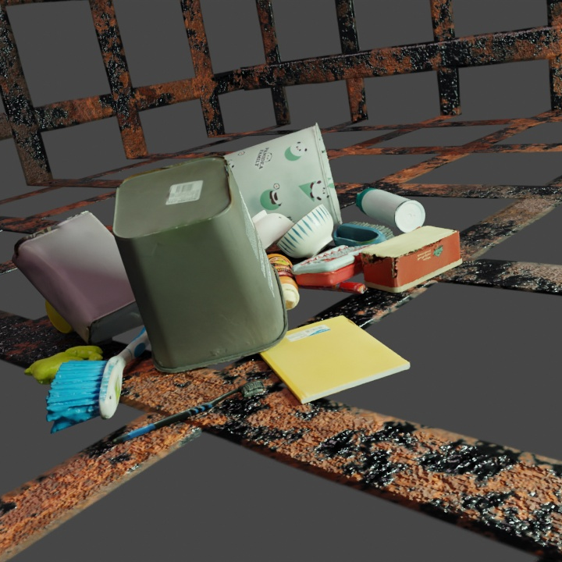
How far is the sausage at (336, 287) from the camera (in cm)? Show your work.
Opposite edges: (298, 284), (365, 291)
Real span across the view ≈ 11.1 cm
Apparent span = √((365 - 298)² + (291 - 284)²) = 67 px
Focal length ≈ 720 px
Depth = focal length · real span / apparent span = 720 · 11.1 / 67 = 119.3 cm
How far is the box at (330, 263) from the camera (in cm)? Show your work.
Opposite edges: (295, 276), (368, 246)
Real span across the view ≈ 13.2 cm
Apparent span = √((368 - 295)² + (276 - 246)²) = 79 px
Depth = focal length · real span / apparent span = 720 · 13.2 / 79 = 120.3 cm
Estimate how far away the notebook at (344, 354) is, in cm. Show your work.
Opposite edges: (260, 353), (410, 366)
Real span across the view ≈ 19.6 cm
Apparent span = √((410 - 260)² + (366 - 353)²) = 151 px
Depth = focal length · real span / apparent span = 720 · 19.6 / 151 = 93.5 cm
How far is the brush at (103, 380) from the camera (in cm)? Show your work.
Opposite edges: (145, 329), (51, 432)
Real span across the view ≈ 18.8 cm
Apparent span = √((145 - 51)² + (432 - 329)²) = 139 px
Depth = focal length · real span / apparent span = 720 · 18.8 / 139 = 97.4 cm
